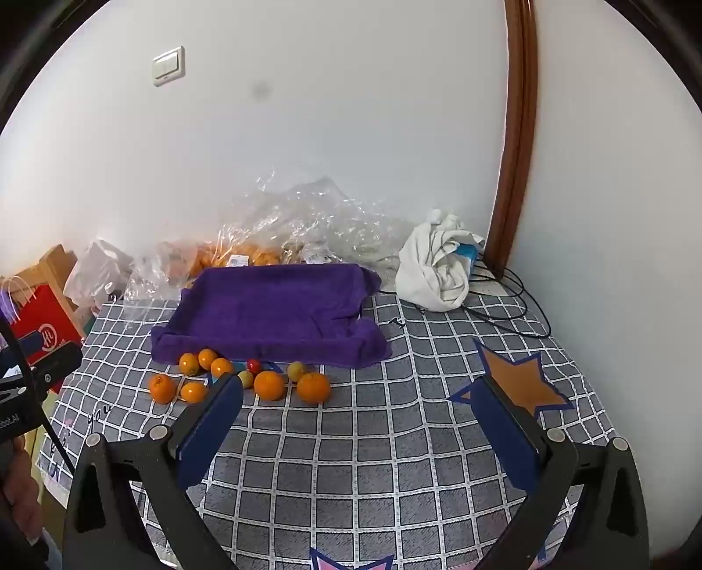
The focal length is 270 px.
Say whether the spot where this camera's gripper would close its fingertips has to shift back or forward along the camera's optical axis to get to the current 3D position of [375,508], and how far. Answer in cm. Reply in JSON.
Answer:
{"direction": "forward", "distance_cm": 8.5}

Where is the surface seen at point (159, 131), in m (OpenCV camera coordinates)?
(-0.479, -0.405, 0.428)

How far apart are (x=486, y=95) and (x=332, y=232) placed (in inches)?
19.51

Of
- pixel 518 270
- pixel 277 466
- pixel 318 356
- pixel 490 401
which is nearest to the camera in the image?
pixel 490 401

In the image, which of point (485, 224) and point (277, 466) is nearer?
point (277, 466)

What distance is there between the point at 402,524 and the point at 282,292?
16.83 inches

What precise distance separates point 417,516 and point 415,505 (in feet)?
0.04

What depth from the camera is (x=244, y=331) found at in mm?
416

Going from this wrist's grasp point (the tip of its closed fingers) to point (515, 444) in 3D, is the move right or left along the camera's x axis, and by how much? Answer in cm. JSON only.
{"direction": "right", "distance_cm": 4.9}

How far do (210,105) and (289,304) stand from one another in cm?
48.9

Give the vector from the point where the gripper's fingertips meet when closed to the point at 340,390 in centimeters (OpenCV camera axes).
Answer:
(-2.3, 8.2, 20.6)

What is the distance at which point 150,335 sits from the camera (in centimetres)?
39.1

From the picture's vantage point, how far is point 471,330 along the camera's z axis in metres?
0.42

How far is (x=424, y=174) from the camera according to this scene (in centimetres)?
56.3

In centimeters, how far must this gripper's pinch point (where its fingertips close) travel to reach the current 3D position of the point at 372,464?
18.7

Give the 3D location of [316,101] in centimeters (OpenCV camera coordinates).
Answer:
(-8.5, -41.2, 45.2)

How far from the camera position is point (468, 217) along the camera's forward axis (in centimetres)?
63.0

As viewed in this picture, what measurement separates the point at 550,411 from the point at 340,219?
0.53 metres

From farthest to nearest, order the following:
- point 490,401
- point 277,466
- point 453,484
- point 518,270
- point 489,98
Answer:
point 518,270
point 489,98
point 277,466
point 453,484
point 490,401

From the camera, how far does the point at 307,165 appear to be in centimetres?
53.7

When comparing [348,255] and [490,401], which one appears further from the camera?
[348,255]

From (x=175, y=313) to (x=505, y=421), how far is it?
0.49 m

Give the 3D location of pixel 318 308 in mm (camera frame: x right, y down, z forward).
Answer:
(-66, 16, 464)

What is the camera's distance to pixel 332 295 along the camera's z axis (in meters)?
0.49

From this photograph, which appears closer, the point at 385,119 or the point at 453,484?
the point at 453,484

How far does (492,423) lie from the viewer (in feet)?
0.27

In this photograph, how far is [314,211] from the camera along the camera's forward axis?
57.4 cm
